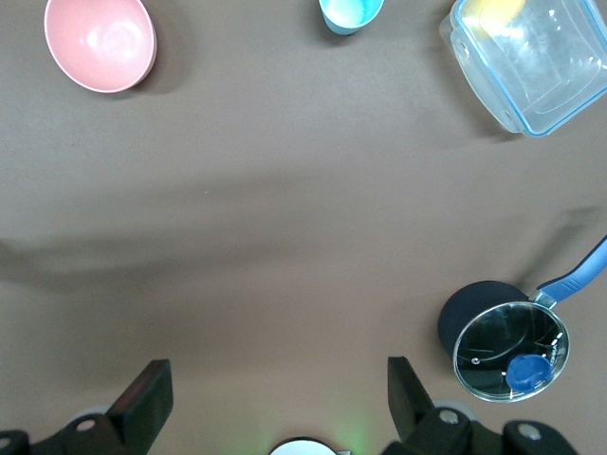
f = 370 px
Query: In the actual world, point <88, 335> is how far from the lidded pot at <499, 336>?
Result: 687mm
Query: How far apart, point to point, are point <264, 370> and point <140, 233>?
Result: 313mm
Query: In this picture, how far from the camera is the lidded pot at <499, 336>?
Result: 582mm
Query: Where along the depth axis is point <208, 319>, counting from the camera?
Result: 619mm
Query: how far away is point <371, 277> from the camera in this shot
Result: 595mm
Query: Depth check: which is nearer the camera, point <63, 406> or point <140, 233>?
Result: point <140, 233>
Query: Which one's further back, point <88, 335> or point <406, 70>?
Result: point <88, 335>
